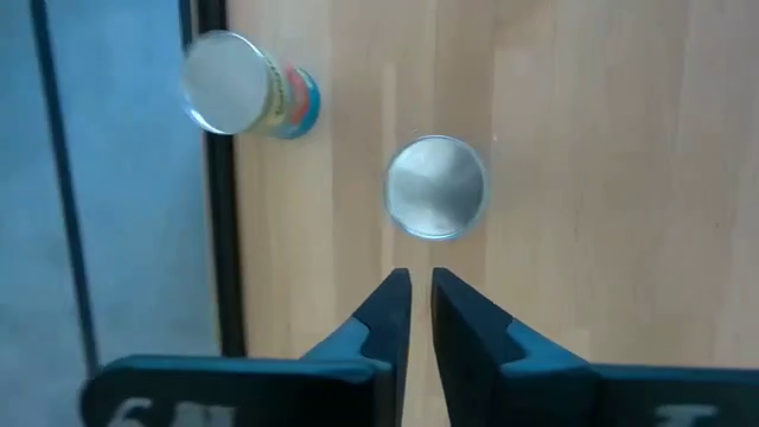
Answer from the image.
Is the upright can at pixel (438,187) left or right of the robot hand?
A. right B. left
A.
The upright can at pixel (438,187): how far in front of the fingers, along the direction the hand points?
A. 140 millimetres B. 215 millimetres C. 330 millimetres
A.
